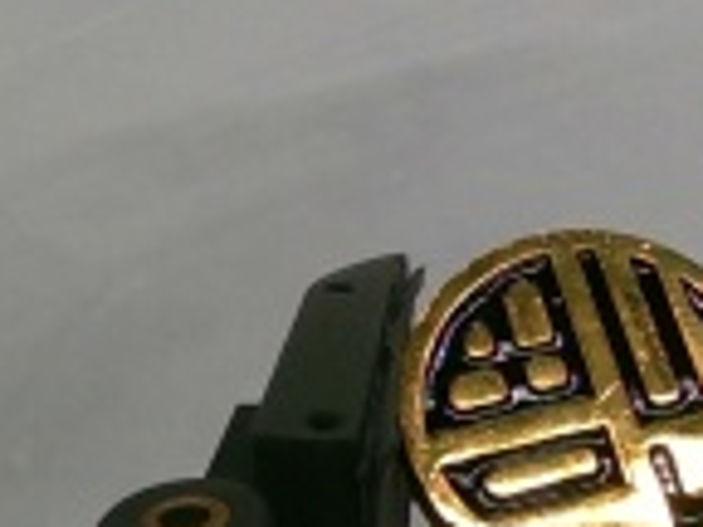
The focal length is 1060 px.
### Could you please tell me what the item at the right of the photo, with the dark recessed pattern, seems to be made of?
It seems to be made of shiny metal.

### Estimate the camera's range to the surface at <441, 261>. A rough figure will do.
24cm

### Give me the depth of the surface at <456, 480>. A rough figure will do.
8cm

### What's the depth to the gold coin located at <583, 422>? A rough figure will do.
9cm

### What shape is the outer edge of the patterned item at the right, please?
Its visible outer edge is rounded, like part of a circle.

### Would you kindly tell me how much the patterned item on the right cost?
I'm sorry, but I can't tell its price from the photo.

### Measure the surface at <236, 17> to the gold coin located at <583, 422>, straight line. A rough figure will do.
21cm

